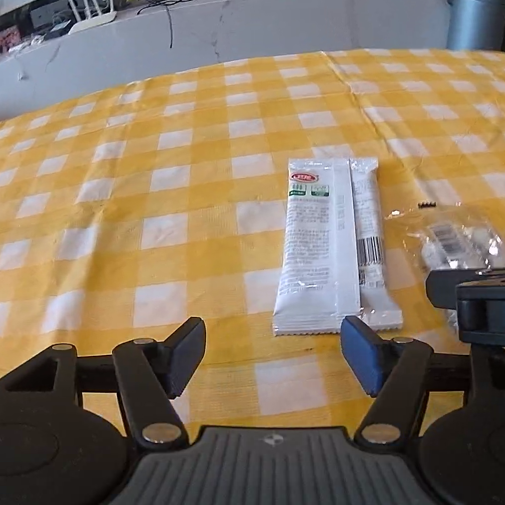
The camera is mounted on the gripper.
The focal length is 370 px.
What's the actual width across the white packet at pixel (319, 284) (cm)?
4.1 centimetres.
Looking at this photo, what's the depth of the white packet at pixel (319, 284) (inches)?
7.6 inches.
